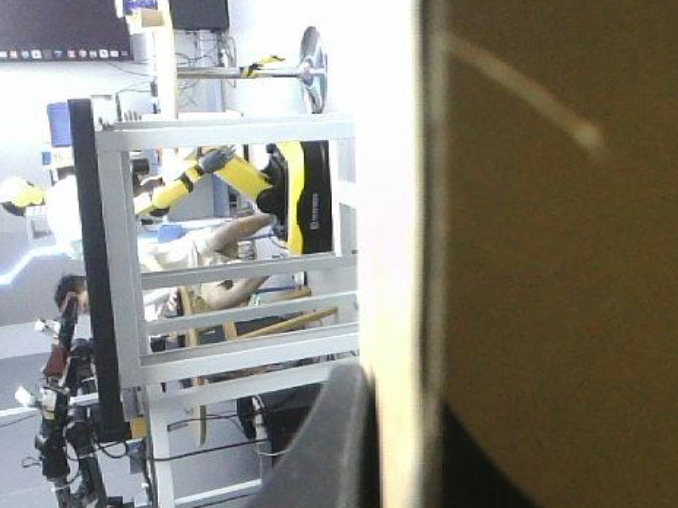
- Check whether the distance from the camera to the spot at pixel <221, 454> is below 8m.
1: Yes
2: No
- 1
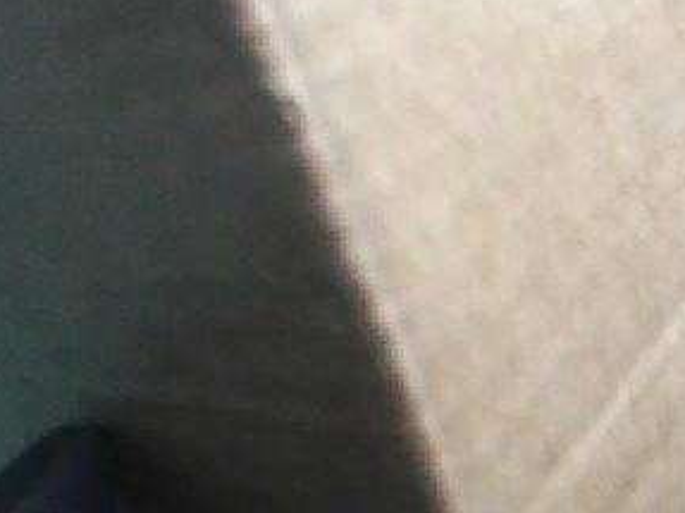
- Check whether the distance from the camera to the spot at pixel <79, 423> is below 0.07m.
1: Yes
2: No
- 2
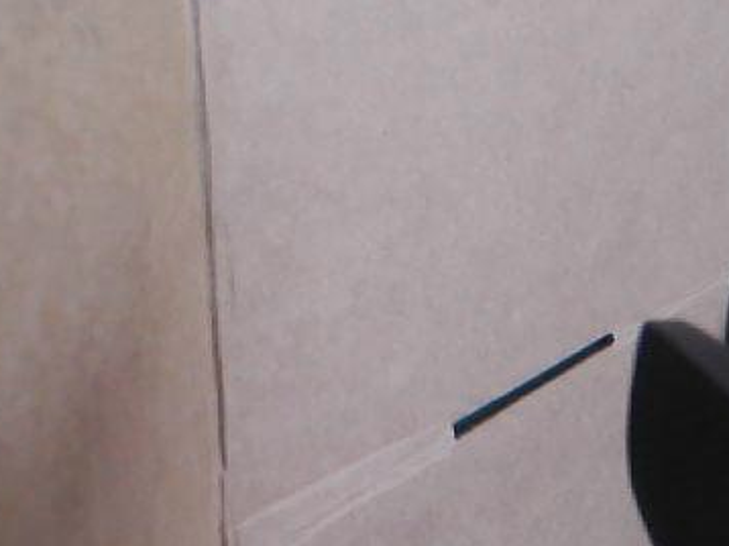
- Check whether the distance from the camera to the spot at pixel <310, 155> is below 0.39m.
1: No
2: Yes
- 2
